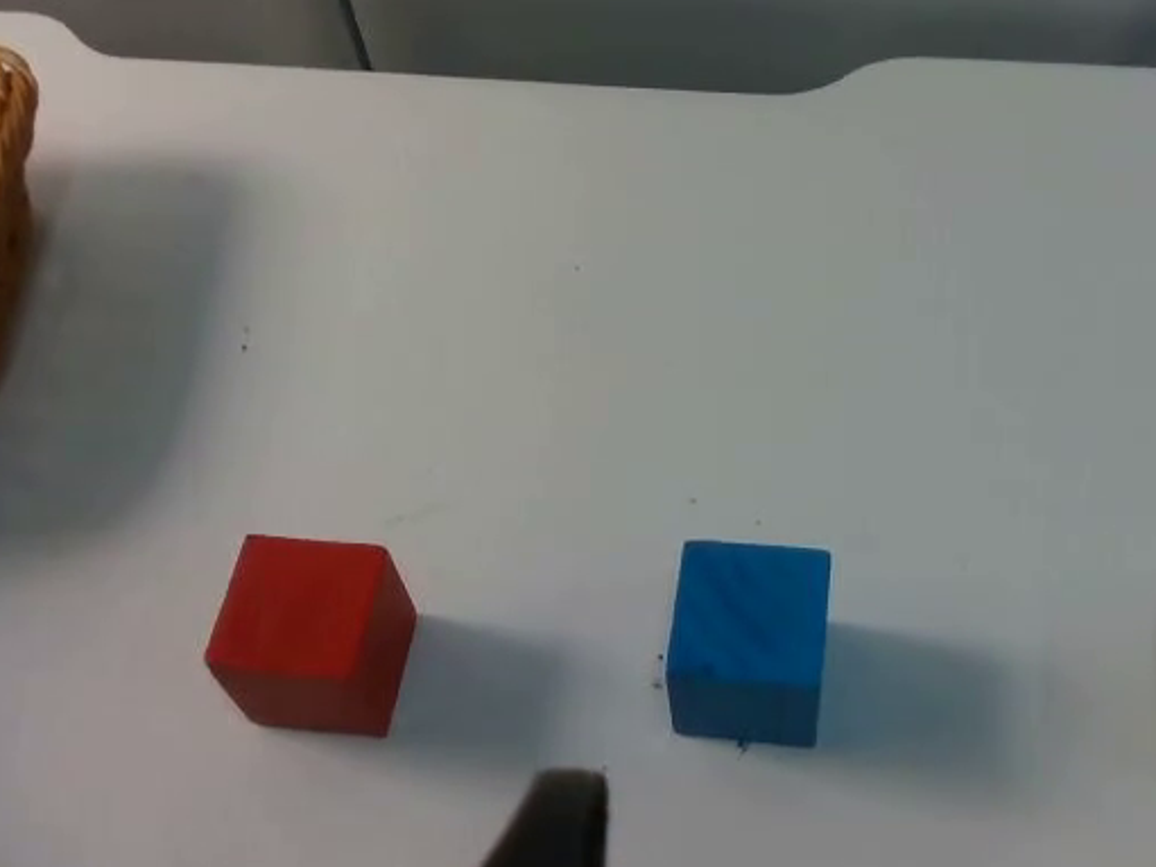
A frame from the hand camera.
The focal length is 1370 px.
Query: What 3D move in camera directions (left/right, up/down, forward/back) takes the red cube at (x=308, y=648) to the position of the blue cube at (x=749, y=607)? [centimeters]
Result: 14.1 centimetres to the right, 1.3 centimetres up, 0.4 centimetres back
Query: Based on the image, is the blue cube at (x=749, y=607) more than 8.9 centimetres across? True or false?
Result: false
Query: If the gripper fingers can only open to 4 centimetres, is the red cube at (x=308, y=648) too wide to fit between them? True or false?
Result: true
